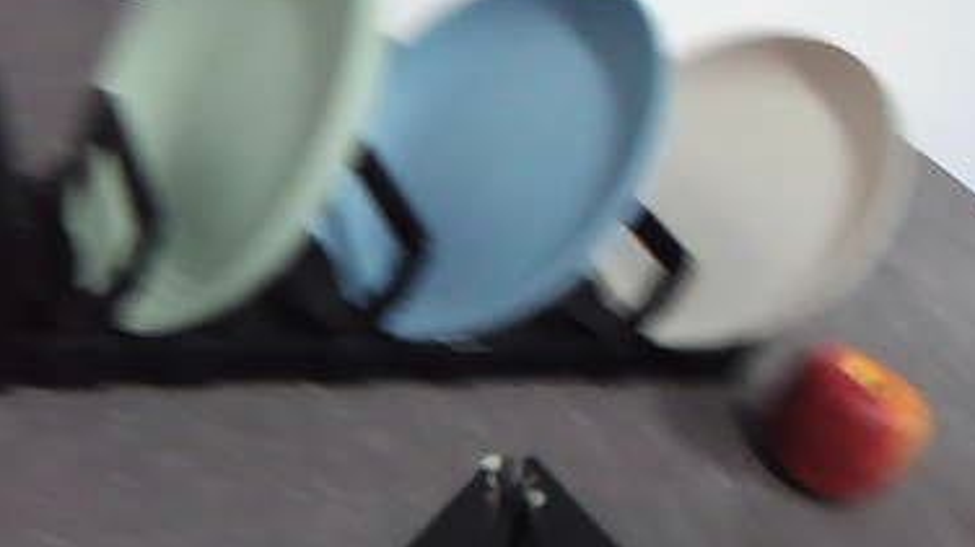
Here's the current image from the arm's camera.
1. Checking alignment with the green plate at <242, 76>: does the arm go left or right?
left
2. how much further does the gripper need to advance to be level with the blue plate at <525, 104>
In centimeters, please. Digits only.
41.9
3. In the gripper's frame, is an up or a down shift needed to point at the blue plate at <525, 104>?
down
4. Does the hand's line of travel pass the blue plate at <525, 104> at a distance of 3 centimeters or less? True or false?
False.
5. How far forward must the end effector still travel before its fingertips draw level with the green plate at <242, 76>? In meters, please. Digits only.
0.374
